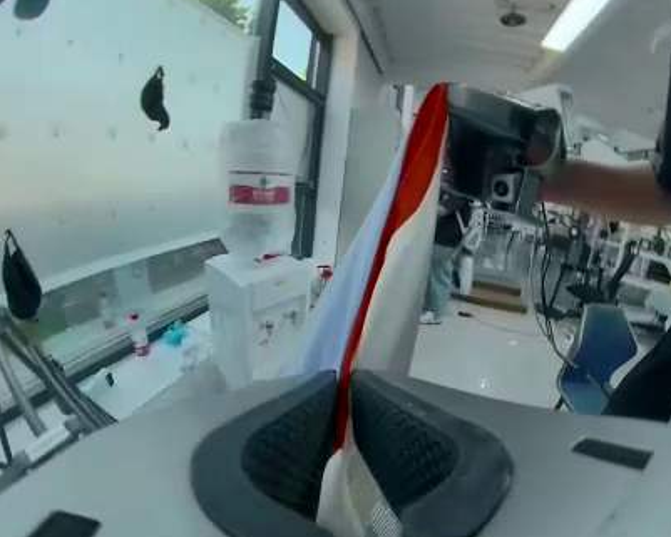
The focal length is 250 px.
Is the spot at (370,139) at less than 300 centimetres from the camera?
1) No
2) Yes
2

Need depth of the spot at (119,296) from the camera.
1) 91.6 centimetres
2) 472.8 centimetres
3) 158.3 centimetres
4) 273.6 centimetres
1

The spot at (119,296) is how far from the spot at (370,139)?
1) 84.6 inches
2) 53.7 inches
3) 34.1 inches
1

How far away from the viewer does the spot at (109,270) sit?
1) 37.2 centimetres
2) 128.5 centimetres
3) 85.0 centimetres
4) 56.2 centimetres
3

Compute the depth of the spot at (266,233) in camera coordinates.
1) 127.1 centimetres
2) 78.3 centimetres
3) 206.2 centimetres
2

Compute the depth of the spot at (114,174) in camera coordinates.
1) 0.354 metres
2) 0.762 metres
2

